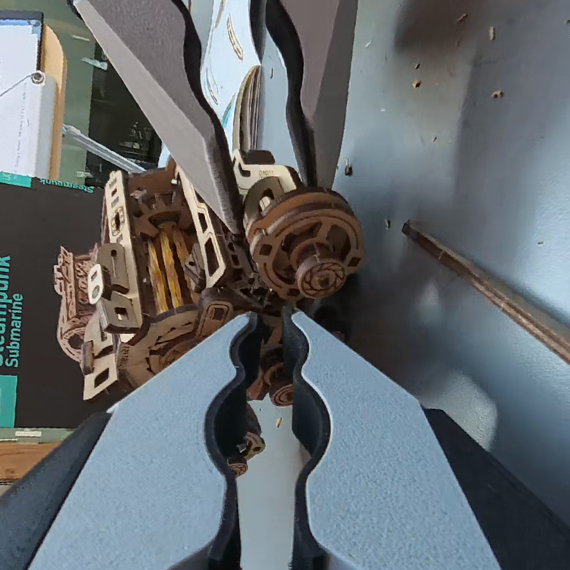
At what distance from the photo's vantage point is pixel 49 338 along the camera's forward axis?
401 millimetres

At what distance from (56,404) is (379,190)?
1.090 feet

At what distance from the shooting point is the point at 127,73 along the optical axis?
134 mm

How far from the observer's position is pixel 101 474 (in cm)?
7.8

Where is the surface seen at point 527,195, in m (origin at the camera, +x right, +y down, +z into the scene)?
(0.052, -0.018, 0.115)

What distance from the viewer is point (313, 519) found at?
0.07 m

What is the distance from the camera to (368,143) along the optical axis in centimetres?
18.4

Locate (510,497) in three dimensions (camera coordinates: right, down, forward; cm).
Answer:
(3.5, 3.3, 7.4)

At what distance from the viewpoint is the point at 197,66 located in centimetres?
14.3

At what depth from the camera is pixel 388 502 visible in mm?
73

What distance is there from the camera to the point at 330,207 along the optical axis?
0.428ft

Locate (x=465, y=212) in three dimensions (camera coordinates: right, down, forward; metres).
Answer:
(0.045, -0.016, 0.132)

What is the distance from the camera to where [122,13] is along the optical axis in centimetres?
12.9
